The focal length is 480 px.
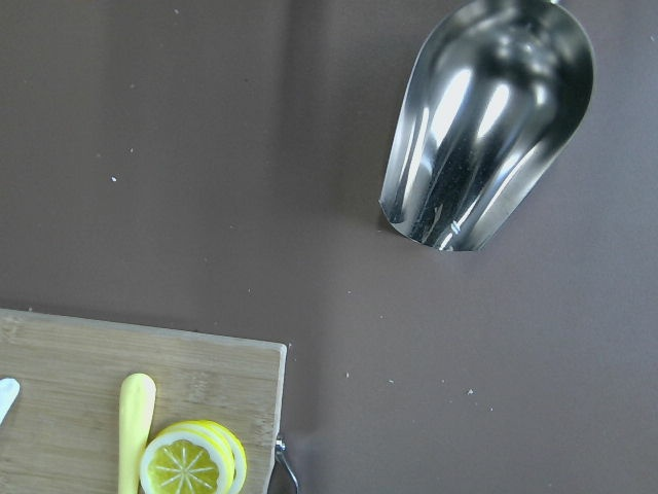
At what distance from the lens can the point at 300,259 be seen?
0.317 m

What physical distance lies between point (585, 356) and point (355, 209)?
17.5 centimetres

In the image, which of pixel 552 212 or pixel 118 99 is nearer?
pixel 552 212

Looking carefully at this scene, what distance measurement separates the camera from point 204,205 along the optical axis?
320 millimetres

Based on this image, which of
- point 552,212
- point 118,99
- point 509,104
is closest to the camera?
point 509,104

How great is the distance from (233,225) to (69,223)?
0.382 ft

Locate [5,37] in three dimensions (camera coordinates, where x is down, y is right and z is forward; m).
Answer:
(-0.143, -0.224, 0.325)

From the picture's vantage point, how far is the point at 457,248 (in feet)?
0.956

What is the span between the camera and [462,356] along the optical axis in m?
0.311

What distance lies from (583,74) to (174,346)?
0.291m

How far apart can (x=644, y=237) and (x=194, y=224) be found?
0.948 feet

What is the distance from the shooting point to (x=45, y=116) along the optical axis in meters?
0.326

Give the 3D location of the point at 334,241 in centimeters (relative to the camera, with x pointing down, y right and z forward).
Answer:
(-0.3, 0.3, 31.4)

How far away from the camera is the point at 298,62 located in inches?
12.17

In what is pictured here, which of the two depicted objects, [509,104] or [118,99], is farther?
[118,99]

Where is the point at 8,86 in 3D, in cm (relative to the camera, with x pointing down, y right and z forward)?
(-11.0, -22.2, 32.7)

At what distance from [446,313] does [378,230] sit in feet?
0.230

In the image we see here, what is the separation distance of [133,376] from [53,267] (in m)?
0.099

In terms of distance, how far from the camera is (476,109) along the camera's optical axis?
0.912 feet

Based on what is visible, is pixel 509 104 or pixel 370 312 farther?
pixel 370 312

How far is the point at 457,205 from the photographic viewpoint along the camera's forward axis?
0.933 feet

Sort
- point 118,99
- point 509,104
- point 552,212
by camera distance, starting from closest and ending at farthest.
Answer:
point 509,104, point 552,212, point 118,99

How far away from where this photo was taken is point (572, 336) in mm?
304
